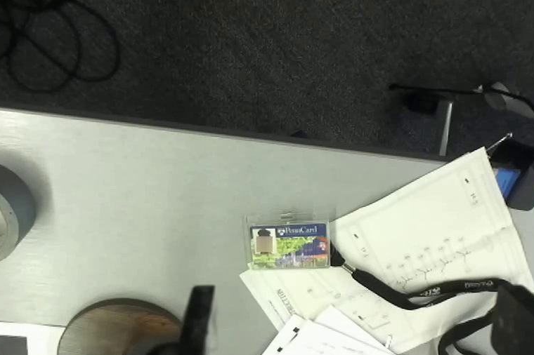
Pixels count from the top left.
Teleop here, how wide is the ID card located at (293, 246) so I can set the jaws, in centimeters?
5.2 centimeters

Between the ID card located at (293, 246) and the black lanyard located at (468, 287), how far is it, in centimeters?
21.3 centimeters

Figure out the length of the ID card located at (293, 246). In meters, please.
0.086 meters

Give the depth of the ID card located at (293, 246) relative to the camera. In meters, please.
0.577 meters

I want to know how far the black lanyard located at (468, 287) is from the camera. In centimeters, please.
60.2 centimeters

